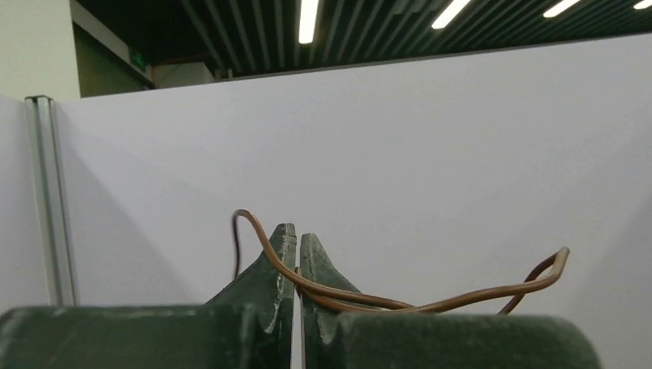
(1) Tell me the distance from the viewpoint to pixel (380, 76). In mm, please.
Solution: I'd say 675 mm.
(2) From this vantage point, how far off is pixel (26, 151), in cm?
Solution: Roughly 62.2 cm from the viewpoint.
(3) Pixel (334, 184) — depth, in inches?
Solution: Looks like 26.7 in.
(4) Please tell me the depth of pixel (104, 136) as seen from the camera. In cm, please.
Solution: Close to 65.3 cm.
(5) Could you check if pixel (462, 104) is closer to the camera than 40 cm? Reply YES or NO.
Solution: NO
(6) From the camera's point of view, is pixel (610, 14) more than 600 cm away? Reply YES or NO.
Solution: NO
